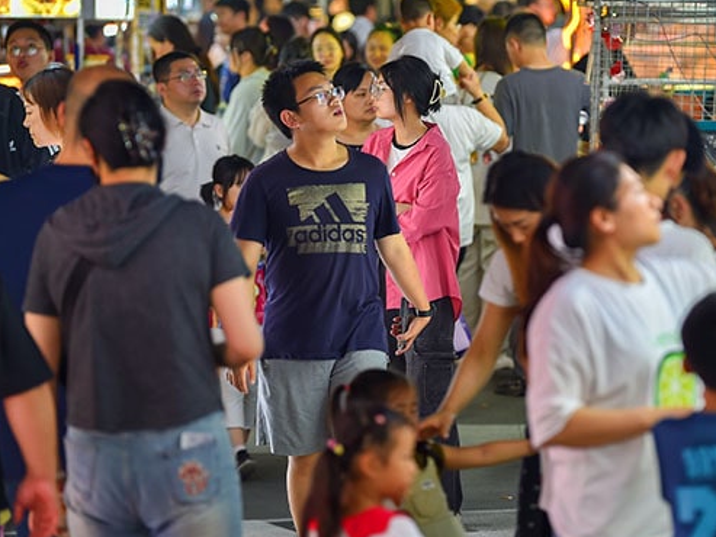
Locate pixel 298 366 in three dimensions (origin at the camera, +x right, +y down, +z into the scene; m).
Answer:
(-0.20, 0.33, 12.54)

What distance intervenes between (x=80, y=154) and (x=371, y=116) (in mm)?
6364

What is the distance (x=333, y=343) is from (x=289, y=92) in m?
0.89

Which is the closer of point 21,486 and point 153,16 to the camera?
point 21,486

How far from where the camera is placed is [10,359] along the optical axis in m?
8.75

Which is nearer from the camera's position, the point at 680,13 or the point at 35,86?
the point at 35,86

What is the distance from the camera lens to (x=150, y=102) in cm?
907

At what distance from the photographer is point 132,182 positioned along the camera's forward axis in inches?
353

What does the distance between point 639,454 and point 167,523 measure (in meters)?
1.31

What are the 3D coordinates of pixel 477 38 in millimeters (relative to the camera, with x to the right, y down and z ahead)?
(759, -1468, 23607)

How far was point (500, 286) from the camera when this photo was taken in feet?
31.2

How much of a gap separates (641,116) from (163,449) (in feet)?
4.55

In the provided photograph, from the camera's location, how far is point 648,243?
26.8 feet

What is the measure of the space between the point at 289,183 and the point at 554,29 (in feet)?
59.5

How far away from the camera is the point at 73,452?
29.5ft

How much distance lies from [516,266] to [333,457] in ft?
3.44

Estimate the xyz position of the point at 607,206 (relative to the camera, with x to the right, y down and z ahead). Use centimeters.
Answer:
(54, -13, 804)

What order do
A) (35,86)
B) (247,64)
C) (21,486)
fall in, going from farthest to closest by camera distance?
(247,64) > (35,86) > (21,486)

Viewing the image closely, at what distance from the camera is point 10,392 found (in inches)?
345

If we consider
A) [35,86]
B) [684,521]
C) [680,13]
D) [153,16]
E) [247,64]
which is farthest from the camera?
[153,16]

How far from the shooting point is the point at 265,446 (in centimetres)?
1880

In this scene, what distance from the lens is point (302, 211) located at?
491 inches

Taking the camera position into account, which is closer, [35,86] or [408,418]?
[408,418]
